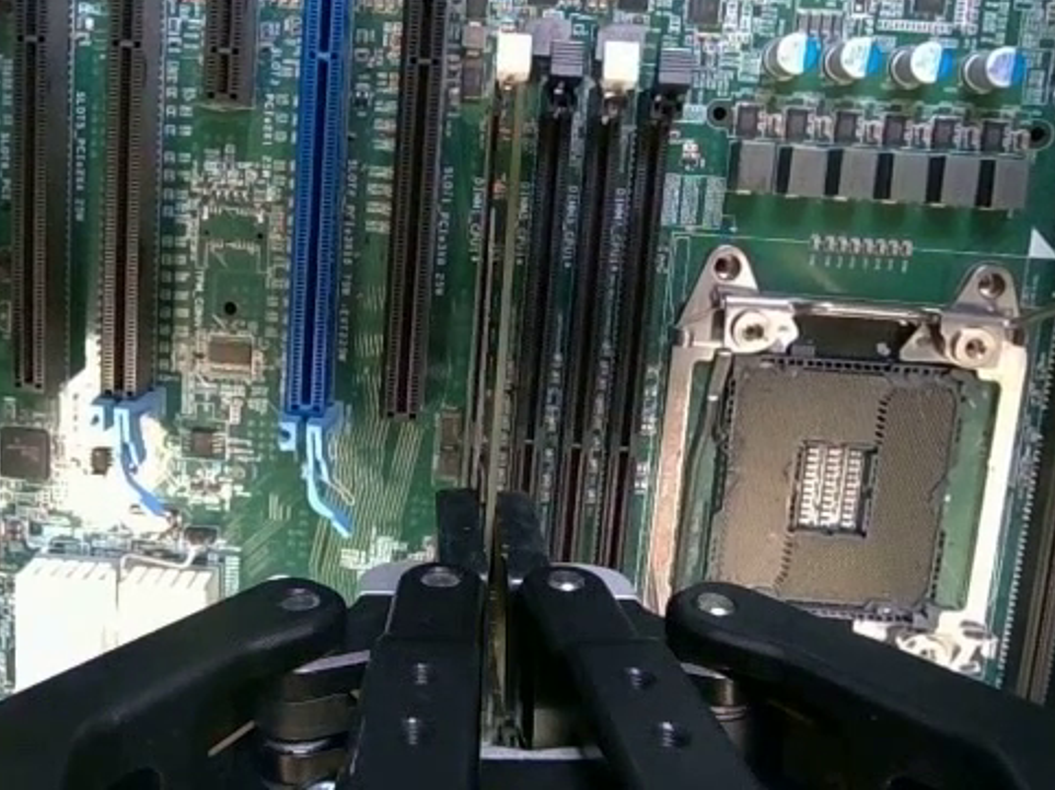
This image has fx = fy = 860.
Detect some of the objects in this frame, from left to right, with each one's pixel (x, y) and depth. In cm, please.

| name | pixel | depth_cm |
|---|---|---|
| black memory slot | [489, 248] | 18.6 |
| black memory slot | [537, 342] | 18.9 |
| black expansion slot | [581, 440] | 19.1 |
| black expansion slot | [657, 110] | 17.2 |

